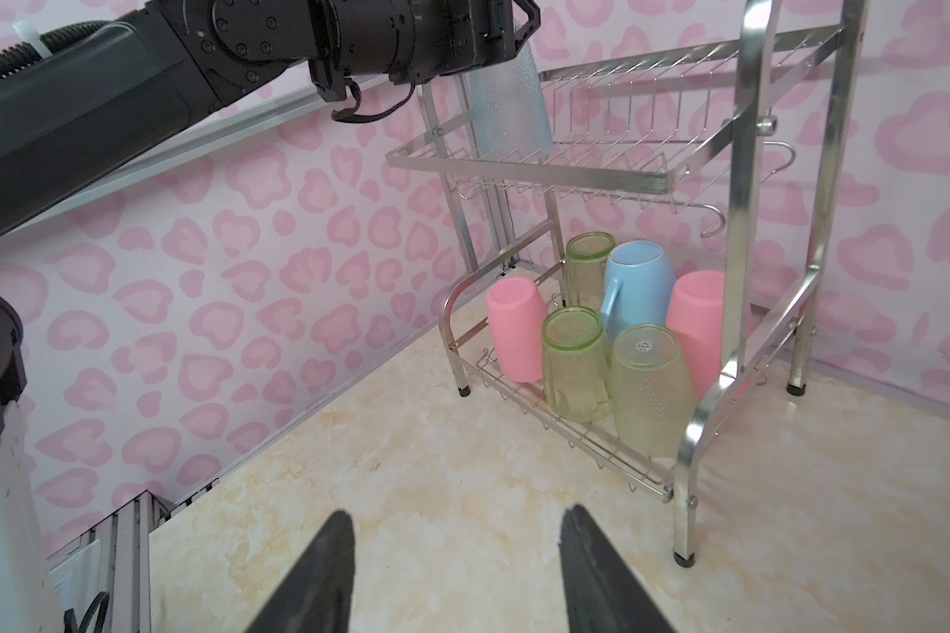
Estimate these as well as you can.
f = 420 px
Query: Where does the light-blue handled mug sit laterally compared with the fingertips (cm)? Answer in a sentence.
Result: The lateral shift required before the jaws line up with the light-blue handled mug is 20.6 centimetres to the right.
